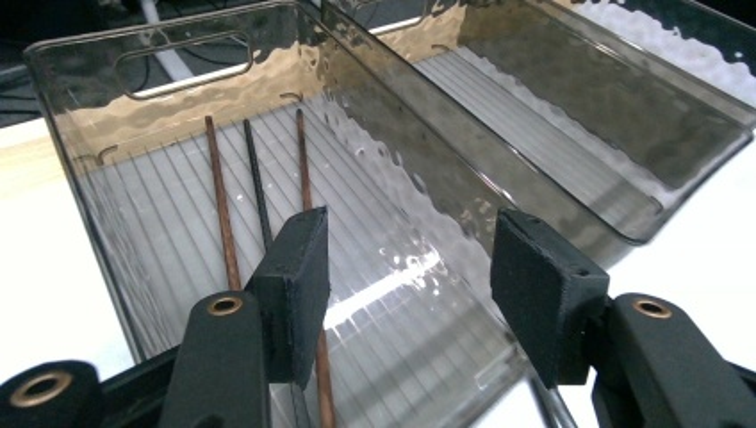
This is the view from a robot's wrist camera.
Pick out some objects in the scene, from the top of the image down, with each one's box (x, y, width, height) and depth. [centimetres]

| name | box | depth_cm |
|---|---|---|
| clear plastic bin | [333, 0, 423, 243] | 30.4 |
| clear plastic bin | [27, 2, 501, 424] | 21.2 |
| brown chopstick | [296, 109, 39, 319] | 18.1 |
| brown chopstick | [205, 116, 37, 175] | 23.9 |

